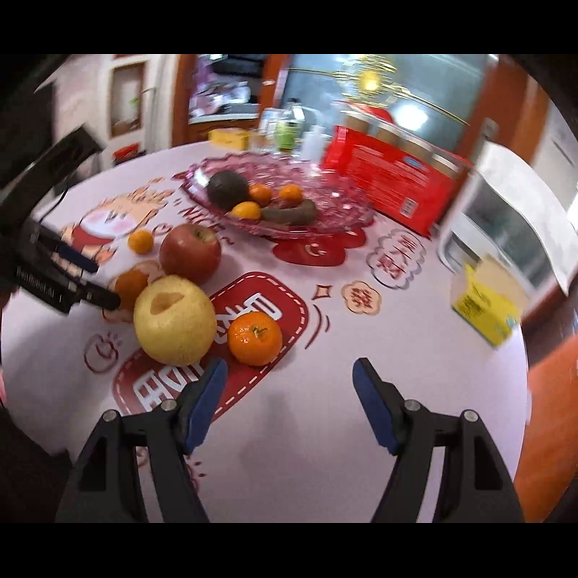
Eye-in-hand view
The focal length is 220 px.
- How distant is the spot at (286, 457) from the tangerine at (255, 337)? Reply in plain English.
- I'd say 99 millimetres.
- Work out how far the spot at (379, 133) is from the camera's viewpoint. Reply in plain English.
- 326 millimetres or so.
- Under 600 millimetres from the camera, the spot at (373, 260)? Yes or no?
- yes
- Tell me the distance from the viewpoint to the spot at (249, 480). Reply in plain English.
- Somewhere near 125 millimetres.
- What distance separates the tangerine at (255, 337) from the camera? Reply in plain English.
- 162 millimetres or so.
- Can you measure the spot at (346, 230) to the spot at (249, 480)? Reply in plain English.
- Around 248 millimetres, point to point.
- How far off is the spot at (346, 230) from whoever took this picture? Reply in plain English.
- The camera is 219 millimetres from the spot at (346, 230).
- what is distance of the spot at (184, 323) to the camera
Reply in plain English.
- Estimated at 133 millimetres.
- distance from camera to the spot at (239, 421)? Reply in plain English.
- Approximately 153 millimetres.
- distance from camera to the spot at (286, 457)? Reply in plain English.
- I'd estimate 142 millimetres.
